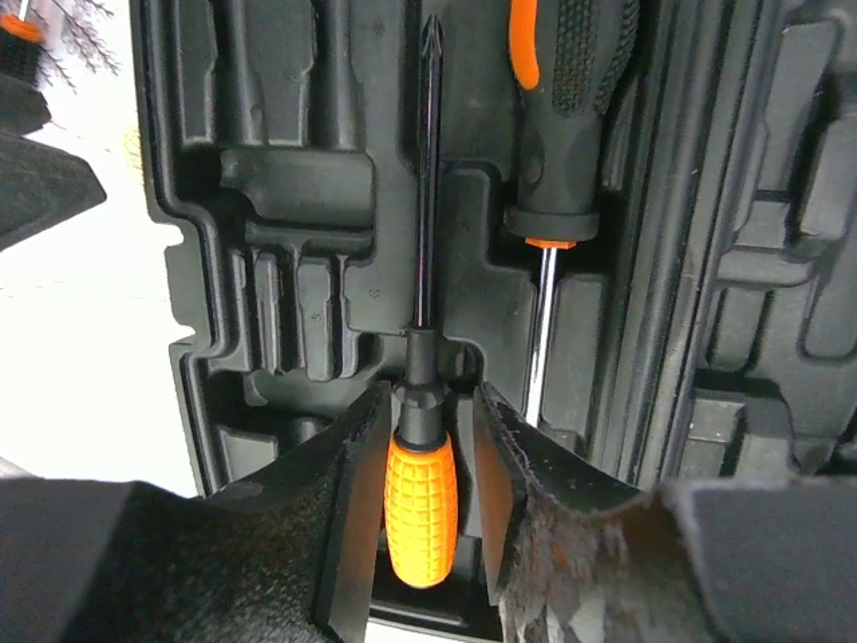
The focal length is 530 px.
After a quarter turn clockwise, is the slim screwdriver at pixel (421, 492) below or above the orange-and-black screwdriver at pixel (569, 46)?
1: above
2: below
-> 1: above
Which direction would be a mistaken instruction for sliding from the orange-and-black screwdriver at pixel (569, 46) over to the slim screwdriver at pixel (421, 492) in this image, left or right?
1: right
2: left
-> 1: right
